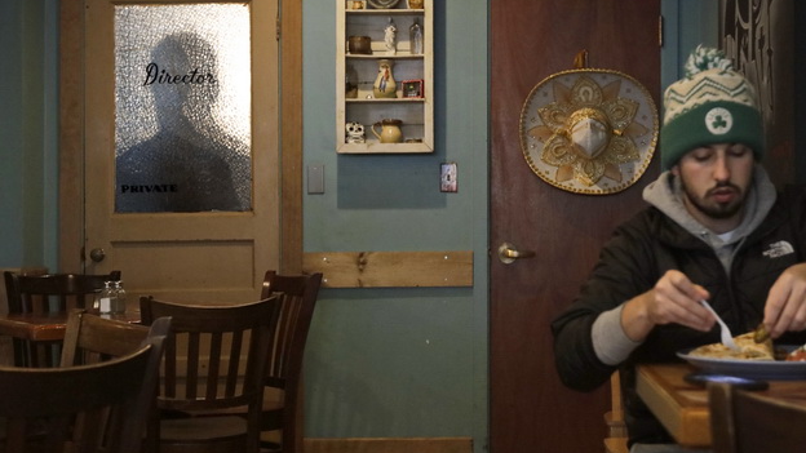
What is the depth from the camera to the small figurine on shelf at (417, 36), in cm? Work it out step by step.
Opposite edges: (415, 18), (416, 55)
Actual size across the view ≈ 15.7 cm
Size in the image = √((416 − 415)² + (55 − 18)²) = 37 px
Focal length ≈ 1030 px
Depth = focal length × actual size ÷ size in the image = 1030 × 15.7 ÷ 37 = 437.1 cm
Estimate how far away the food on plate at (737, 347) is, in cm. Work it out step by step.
Opposite edges: (689, 351), (774, 351)
Actual size across the view ≈ 14.5 cm
Size in the image = 774 − 689 = 85 px
Depth = focal length × actual size ÷ size in the image = 1030 × 14.5 ÷ 85 = 175.7 cm
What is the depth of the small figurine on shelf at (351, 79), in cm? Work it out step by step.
Opposite edges: (351, 63), (350, 98)
Actual size across the view ≈ 14.6 cm
Size in the image = √((351 − 350)² + (98 − 63)²) = 35 px
Depth = focal length × actual size ÷ size in the image = 1030 × 14.6 ÷ 35 = 429.7 cm
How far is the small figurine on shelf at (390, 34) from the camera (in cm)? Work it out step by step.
Opposite edges: (391, 17), (391, 54)
Actual size across the view ≈ 15.4 cm
Size in the image = 54 − 17 = 37 px
Depth = focal length × actual size ÷ size in the image = 1030 × 15.4 ÷ 37 = 428.7 cm
